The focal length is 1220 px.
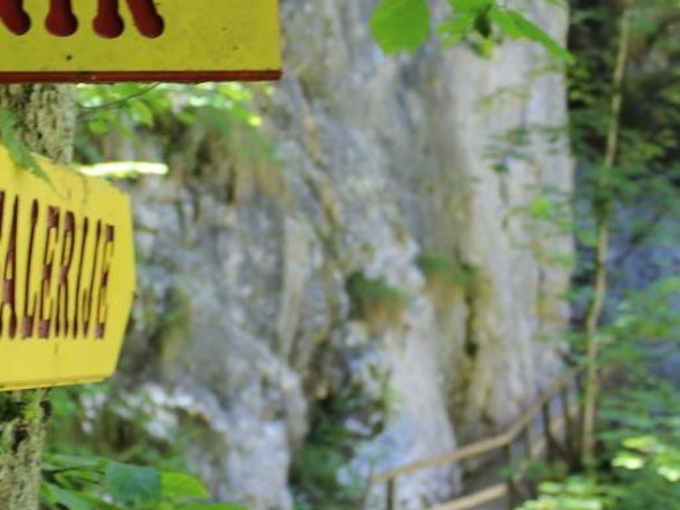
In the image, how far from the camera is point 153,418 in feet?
23.1

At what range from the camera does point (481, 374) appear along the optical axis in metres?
12.1

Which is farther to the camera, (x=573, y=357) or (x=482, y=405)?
(x=482, y=405)

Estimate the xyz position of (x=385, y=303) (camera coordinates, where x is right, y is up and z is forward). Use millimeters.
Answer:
(376, -403, 10154)

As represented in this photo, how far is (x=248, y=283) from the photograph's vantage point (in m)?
8.58

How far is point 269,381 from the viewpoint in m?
8.49

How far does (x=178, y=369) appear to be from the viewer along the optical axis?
294 inches

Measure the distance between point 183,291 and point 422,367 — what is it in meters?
3.63

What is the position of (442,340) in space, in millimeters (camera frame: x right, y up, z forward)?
(955, -800, 11472)

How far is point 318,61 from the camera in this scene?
9.88 meters

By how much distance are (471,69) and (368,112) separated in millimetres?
2177

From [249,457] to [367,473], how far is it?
1.64m

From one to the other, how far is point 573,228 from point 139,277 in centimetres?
282

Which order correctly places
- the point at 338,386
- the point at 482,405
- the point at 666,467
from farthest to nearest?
1. the point at 482,405
2. the point at 338,386
3. the point at 666,467

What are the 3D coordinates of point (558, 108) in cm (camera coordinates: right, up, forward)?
(246, 165, 1380)

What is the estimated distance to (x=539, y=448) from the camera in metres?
12.2

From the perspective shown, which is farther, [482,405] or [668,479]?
[482,405]

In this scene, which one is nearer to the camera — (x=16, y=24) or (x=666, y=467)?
(x=16, y=24)

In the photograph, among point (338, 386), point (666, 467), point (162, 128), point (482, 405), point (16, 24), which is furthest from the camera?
point (482, 405)

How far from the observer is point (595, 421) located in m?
8.19

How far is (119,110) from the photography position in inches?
94.0

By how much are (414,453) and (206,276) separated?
298 centimetres

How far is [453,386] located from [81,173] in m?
10.5
